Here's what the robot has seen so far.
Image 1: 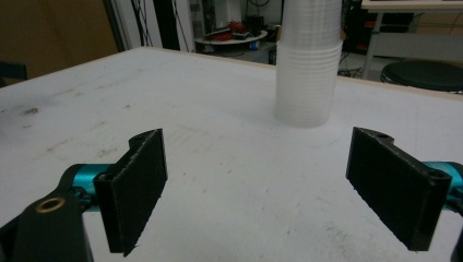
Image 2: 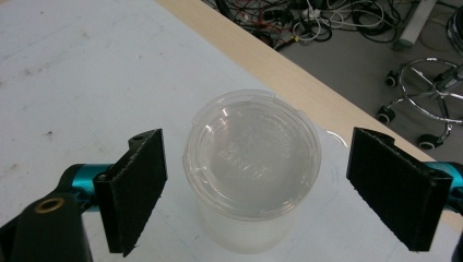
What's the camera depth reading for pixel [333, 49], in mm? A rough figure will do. 1200 mm
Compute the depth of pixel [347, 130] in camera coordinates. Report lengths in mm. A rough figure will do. 309 mm
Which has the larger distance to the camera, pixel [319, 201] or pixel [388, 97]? pixel [388, 97]
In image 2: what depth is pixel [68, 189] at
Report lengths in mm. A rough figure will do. 70 mm
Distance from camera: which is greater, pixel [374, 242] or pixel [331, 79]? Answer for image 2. pixel [331, 79]
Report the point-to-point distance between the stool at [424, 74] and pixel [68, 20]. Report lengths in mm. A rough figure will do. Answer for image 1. 2022 mm
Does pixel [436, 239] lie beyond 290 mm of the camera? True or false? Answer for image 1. false
